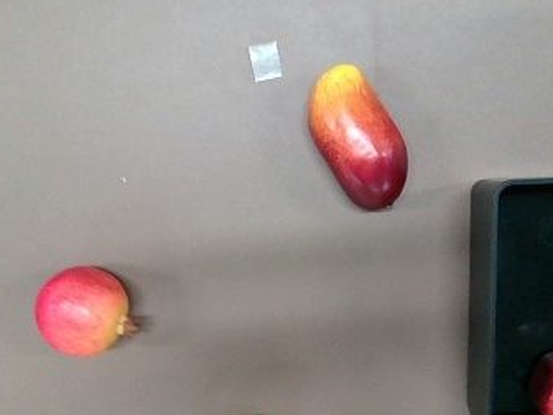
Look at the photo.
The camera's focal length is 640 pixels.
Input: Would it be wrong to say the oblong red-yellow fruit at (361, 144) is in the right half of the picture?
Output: No
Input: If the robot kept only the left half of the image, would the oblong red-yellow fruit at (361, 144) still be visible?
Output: No
